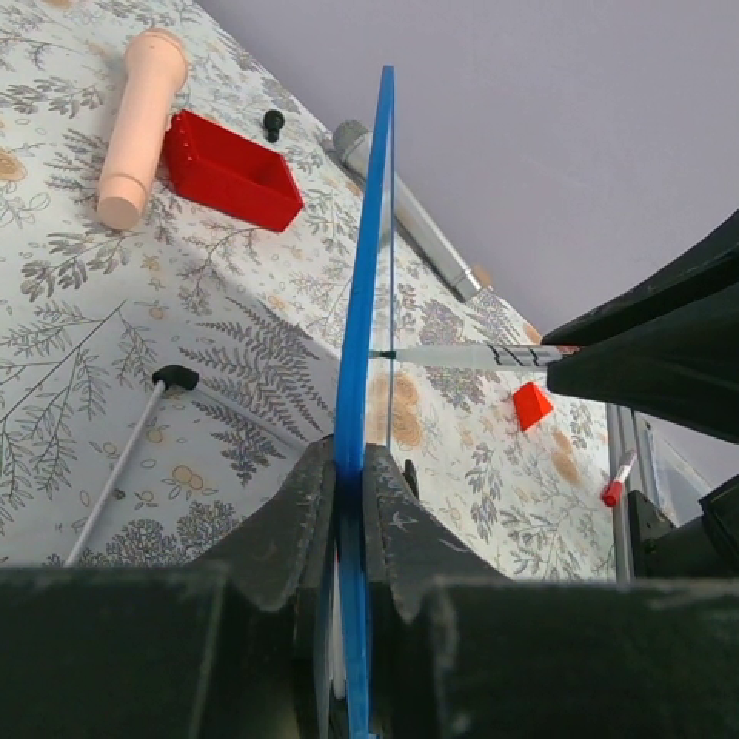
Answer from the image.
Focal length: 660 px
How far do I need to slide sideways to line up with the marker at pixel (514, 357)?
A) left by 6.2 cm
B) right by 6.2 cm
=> B) right by 6.2 cm
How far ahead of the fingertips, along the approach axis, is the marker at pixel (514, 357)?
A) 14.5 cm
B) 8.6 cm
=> B) 8.6 cm
